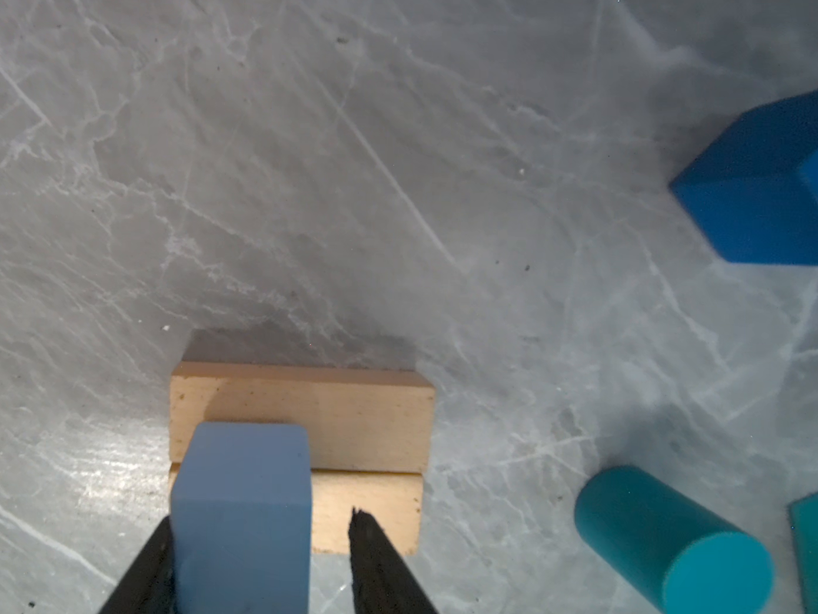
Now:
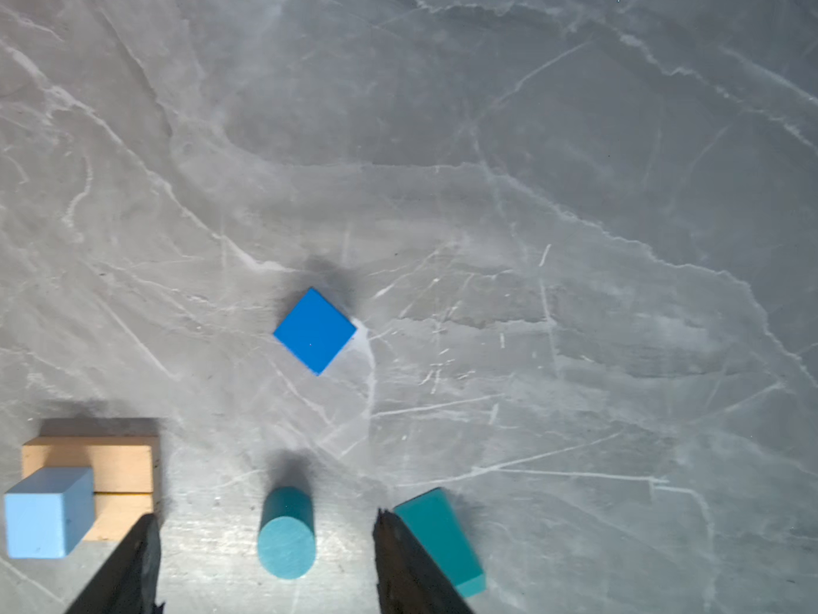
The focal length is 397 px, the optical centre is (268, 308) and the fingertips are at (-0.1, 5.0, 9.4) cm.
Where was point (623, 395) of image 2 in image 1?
out of view
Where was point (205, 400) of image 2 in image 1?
[511, 311]
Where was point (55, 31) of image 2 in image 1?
out of view
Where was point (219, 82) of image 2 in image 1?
out of view
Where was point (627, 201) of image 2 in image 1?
out of view
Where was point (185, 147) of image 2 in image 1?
out of view
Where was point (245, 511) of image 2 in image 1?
[546, 502]
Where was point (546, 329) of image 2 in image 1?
out of view
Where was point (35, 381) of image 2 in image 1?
[180, 254]
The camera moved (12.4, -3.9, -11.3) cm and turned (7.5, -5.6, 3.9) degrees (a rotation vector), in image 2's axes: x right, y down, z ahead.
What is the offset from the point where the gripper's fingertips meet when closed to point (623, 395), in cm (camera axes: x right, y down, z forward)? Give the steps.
Same point in image 1: out of view, so can't triangulate
Depth: about 21.0 cm
Right of the camera: about 18.9 cm
Down from the camera: about 4.3 cm
From the fingertips = (right, down, depth) - fingertips = (18.9, 4.3, 21.0) - (-0.1, 5.0, 9.4) = (19.0, -0.7, 11.6) cm
Is that point where the fingertips would close? no
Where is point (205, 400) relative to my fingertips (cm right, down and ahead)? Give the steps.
Same point in image 1: (511, 311)
Lens distortion: small
Without the rotation = (511, 311) rotated by (-7.5, 5.6, -3.9) degrees = (571, 346)
Disparity in x = 571 - 205 = 366 px
Pixels from centre = 571 - 268 = 303 px
Depth = (focal length * move right - pixels from centre * move ahead) / disparity = (397 * 12.4 - 303 * (-11.3)) / 366 = (4922.8 - (-3423.9)) / 366 = 8346.7 / 366 = 22.8 cm
Right of the camera: about -3.6 cm
Down from the camera: about 4.9 cm
From the fingertips = (right, down, depth) - fingertips = (-3.6, 4.9, 22.8) - (-0.1, 5.0, 9.4) = (-3.5, -0.1, 13.4) cm
Is that point where the fingertips would close? no
